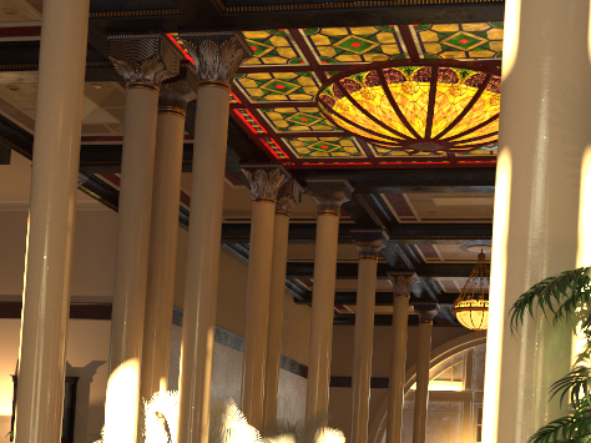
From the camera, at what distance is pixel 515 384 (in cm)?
342

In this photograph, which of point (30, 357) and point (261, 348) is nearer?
point (30, 357)

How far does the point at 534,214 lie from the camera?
11.6ft

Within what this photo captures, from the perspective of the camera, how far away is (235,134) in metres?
16.4

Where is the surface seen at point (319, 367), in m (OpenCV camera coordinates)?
(0.40, 2.27, 17.05)

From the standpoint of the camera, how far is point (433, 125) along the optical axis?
46.4ft

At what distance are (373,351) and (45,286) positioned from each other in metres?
25.6

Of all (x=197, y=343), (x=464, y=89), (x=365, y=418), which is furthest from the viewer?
(x=365, y=418)

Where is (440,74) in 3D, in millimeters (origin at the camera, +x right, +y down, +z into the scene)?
(1710, -1710, 13448)

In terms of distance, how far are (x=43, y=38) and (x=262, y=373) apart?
27.9 ft

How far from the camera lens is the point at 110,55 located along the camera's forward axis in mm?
12580

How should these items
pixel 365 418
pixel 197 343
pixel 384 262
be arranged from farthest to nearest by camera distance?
pixel 384 262 > pixel 365 418 > pixel 197 343

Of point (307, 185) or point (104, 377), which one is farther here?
point (104, 377)

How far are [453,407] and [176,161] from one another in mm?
21005

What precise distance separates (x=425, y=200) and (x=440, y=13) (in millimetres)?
8488

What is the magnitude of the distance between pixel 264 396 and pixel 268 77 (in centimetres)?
526

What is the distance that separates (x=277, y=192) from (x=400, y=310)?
8.16 metres

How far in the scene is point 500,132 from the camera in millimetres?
3741

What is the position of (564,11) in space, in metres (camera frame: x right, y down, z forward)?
(0.86, -0.67, 3.67)

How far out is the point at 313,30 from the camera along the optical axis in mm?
12917

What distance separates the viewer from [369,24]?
11.9 m

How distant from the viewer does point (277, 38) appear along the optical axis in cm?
1319

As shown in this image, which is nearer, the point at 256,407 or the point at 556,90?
the point at 556,90
